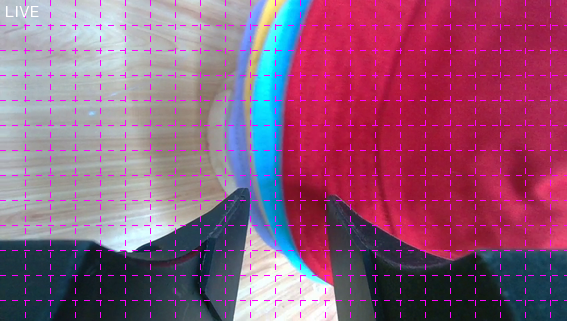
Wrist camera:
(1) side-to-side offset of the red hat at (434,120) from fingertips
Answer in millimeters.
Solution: 67 millimetres to the right
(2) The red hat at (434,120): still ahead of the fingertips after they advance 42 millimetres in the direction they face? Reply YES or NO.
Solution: NO
